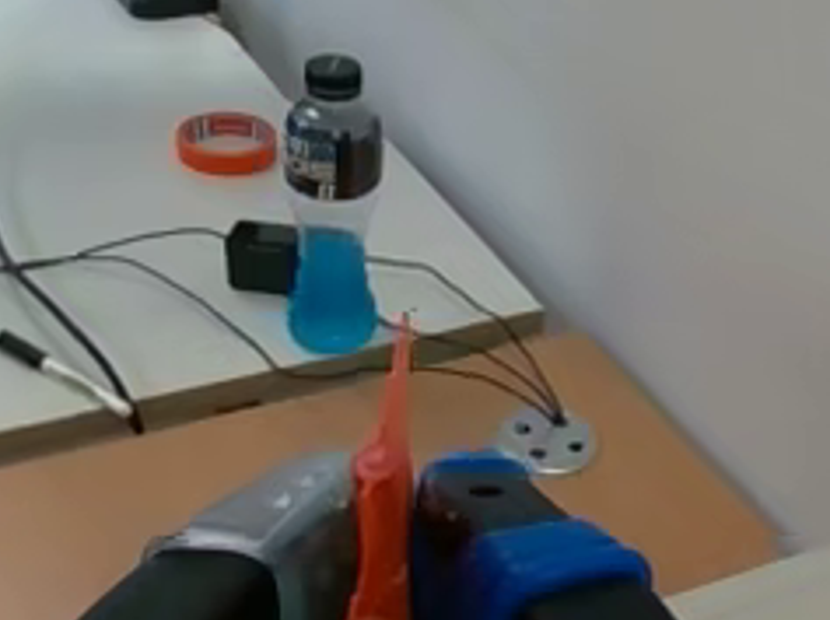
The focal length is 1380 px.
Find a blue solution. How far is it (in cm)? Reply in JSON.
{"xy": [334, 313], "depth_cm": 106.1}
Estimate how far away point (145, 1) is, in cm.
149.2
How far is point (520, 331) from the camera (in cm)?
112.9
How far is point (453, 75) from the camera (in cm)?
122.1
